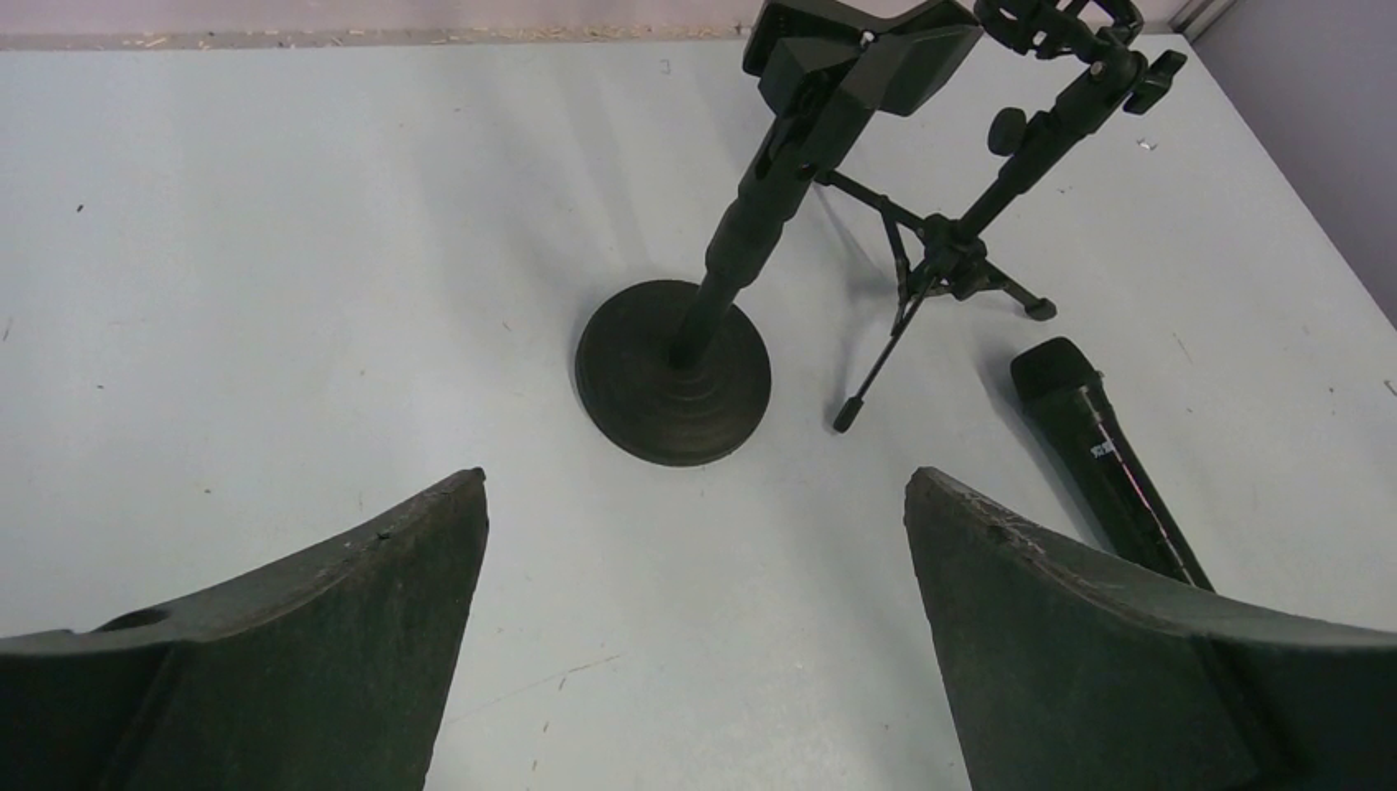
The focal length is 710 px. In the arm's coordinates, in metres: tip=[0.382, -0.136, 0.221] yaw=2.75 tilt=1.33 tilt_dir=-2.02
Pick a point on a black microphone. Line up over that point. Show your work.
Black microphone: pixel (1069, 411)
Going straight down, the gripper lands at: (589, 627)
Gap right in the image ~ 0.272 m
Gap up in the image ~ 0.127 m
Image right, in the arm's axes = (cos(yaw), sin(yaw)) = (cos(2.75), sin(2.75)) = (-0.924, 0.382)
Image up, in the arm's axes = (-sin(yaw), cos(yaw)) = (-0.382, -0.924)
Move = gap right * image right + gap up * image up = 0.272 * (-0.924, 0.382) + 0.127 * (-0.382, -0.924) = (-0.300, -0.013) m
New position = tip + move = (0.382, -0.136) + (-0.300, -0.013) = (0.082, -0.149) m
Distance to move = sqrt((-0.300)**2 + (-0.013)**2) = 0.300 m
Lined up before moving (within 0.02 m)? 0.300 >= 0.02, so no
